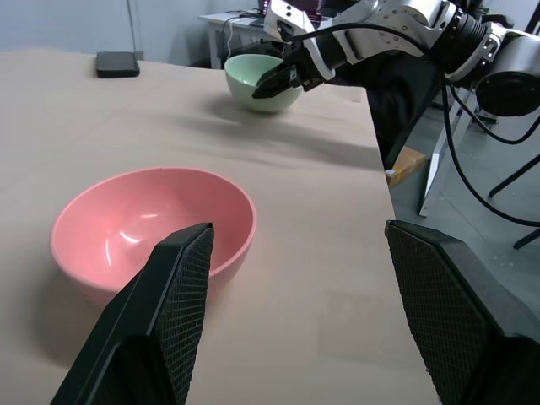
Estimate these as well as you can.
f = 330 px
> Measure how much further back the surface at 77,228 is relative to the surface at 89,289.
4.8 cm.
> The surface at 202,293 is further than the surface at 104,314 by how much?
Estimated 2.6 cm.
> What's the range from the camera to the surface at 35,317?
That's 22.8 cm.
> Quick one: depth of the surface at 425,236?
It's about 8.1 cm away.
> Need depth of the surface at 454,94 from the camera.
I'd estimate 39.9 cm.
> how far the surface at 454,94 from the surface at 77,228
The distance is about 42.5 cm.
